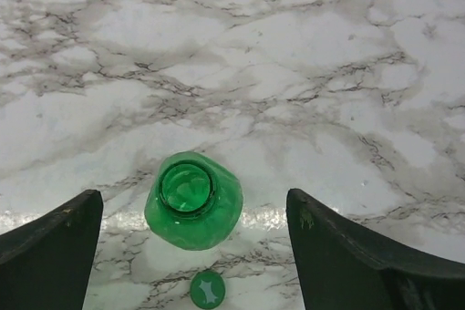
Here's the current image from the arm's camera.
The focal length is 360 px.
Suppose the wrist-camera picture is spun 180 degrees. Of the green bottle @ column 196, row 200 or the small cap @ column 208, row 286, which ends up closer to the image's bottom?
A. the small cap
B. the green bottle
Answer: B
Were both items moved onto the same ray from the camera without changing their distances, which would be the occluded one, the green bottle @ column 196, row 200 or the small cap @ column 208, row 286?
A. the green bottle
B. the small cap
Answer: B
